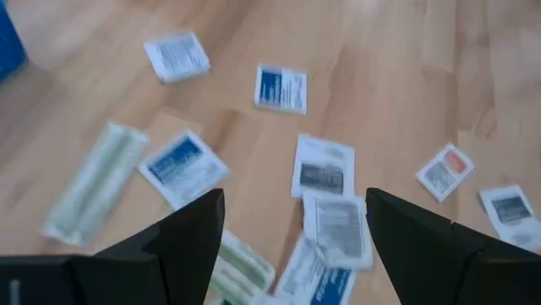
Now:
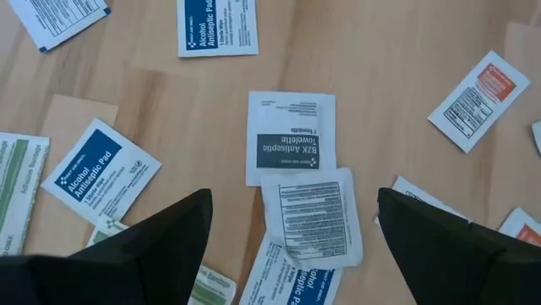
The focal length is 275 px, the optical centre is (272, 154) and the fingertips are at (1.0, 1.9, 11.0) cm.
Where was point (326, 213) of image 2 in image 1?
[348, 225]
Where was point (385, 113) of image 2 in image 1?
[387, 167]
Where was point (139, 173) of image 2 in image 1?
[214, 173]
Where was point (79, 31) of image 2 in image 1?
[189, 78]
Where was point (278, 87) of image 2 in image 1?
[318, 136]
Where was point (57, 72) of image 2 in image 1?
[166, 97]
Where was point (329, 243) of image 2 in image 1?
[349, 247]
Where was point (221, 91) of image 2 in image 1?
[279, 132]
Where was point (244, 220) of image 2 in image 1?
[287, 221]
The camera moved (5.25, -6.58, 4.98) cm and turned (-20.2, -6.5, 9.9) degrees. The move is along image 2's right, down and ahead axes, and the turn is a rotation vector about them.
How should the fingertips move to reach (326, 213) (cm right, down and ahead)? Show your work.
Match in image 1: (348, 225)
Lens distortion: small
With the camera's turn undone = (348, 225) rotated by (20.2, 6.5, -9.9) degrees = (384, 111)
Shift in y = 111 - 213 = -102 px
Pixels from centre = 111 - 154 = -43 px
Depth = (focal length * move down - pixels from centre * move ahead) / shift = (275 * (-6.58) - (-43) * 4.98) / (-102) = (-1809.5 - (-214.14)) / (-102) = -1595.36 / (-102) = 15.6 cm
Right of the camera = (x - centre x) * depth / focal length = (326 - 272) * 15.6 / 275 = 3.1 cm
Down from the camera = (y - centre y) * depth / focal length = (213 - 154) * 15.6 / 275 = 3.3 cm
From the fingertips = (right, down, depth) - fingertips = (3.1, 3.3, 15.6) - (1.0, 1.9, 11.0) = (2.1, 1.4, 4.6) cm
Between the fingers? no
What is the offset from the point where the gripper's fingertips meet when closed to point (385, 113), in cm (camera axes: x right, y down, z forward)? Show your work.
Match in image 1: (387, 167)
Lens distortion: small
With the camera's turn undone = (387, 167) rotated by (20.2, 6.5, -9.9) degrees = (426, 39)
Shift in y = 39 - 113 = -74 px
Pixels from centre = 39 - 154 = -115 px
Depth = (focal length * move down - pixels from centre * move ahead) / shift = (275 * (-6.58) - (-115) * 4.98) / (-74) = (-1809.5 - (-572.7)) / (-74) = -1236.8 / (-74) = 16.7 cm
Right of the camera = (x - centre x) * depth / focal length = (385 - 272) * 16.7 / 275 = 6.9 cm
Down from the camera = (y - centre y) * depth / focal length = (113 - 154) * 16.7 / 275 = -2.5 cm
From the fingertips = (right, down, depth) - fingertips = (6.9, -2.5, 16.7) - (1.0, 1.9, 11.0) = (5.9, -4.4, 5.7) cm
Between the fingers? no
